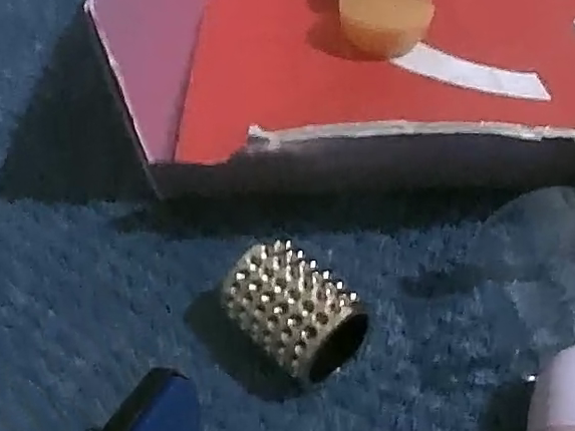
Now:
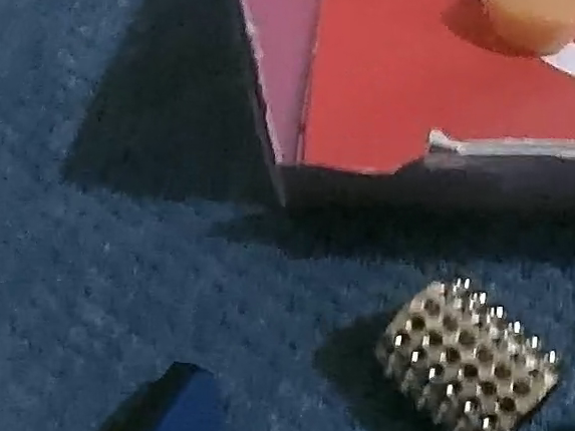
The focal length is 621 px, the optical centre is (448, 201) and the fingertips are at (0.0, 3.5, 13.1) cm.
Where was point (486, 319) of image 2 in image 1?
[298, 269]
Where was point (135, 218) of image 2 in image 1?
[50, 220]
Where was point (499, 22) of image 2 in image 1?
[350, 32]
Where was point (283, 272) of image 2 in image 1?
[161, 251]
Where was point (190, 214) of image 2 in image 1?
[91, 214]
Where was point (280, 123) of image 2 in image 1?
[154, 135]
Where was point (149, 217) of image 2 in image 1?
[60, 218]
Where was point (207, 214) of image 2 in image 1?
[104, 213]
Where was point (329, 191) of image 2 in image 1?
[189, 184]
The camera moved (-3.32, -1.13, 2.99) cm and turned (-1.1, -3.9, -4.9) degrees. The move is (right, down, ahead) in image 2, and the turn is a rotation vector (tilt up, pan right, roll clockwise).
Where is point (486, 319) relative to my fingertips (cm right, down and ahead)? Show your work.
In image 1: (298, 269)
Lens distortion: small
With the camera's turn undone = (298, 269) rotated by (1.1, 3.9, 4.9) degrees = (338, 245)
Disparity in x = 338 − 486 = -148 px
Pixels from centre = 338 − 448 = -110 px
Depth = (focal length × move right − pixels from centre × move ahead) / disparity = (621 × (-3.32) − (-110) × 2.99) / (-148) = (-2061.72 − (-328.9)) / (-148) = -1732.82 / (-148) = 11.7 cm
Right of the camera = (x − centre x) × depth / focal length = (486 − 448) × 11.7 / 621 = 0.7 cm
Down from the camera = (y − centre y) × depth / focal length = (319 − 201) × 11.7 / 621 = 2.2 cm
From the fingertips = (right, down, depth) − fingertips = (0.7, 2.2, 11.7) − (0.0, 3.5, 13.1) = (0.7, -1.3, -1.4) cm
Between the fingers? maybe
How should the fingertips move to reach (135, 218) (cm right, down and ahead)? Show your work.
In image 1: (50, 220)
Lens distortion: too large to triangulate
Depth ≈ 13.9 cm
Right of the camera ≈ -7.7 cm
Down from the camera ≈ 0.4 cm
From the fingertips = (right, down, depth) − fingertips = (-7.7, 0.4, 13.9) − (0.0, 3.5, 13.1) = (-7.7, -3.1, 0.8) cm
Between the fingers? no
